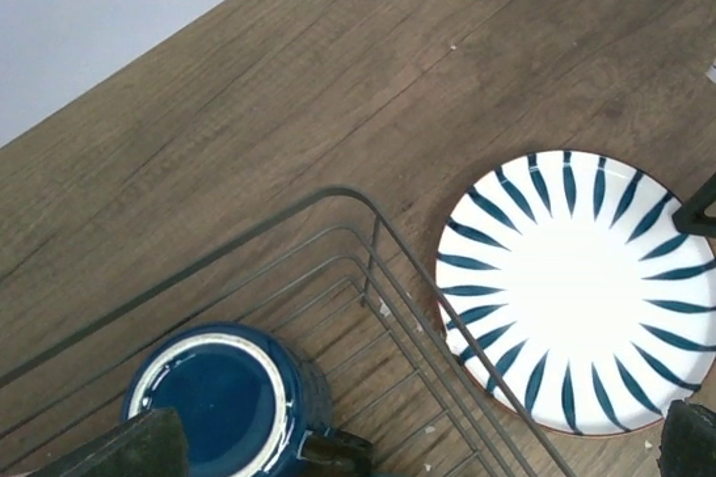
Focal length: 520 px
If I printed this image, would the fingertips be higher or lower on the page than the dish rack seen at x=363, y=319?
lower

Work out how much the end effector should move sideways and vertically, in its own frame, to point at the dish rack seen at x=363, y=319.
left: 39 mm, then down: 119 mm

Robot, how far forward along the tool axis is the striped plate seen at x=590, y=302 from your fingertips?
approximately 242 mm

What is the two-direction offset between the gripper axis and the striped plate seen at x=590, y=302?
right: 120 mm, then down: 113 mm

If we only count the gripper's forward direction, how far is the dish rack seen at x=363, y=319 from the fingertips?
approximately 229 mm

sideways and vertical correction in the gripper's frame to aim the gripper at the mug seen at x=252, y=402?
left: 76 mm, then down: 88 mm

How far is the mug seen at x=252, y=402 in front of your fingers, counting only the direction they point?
approximately 109 mm

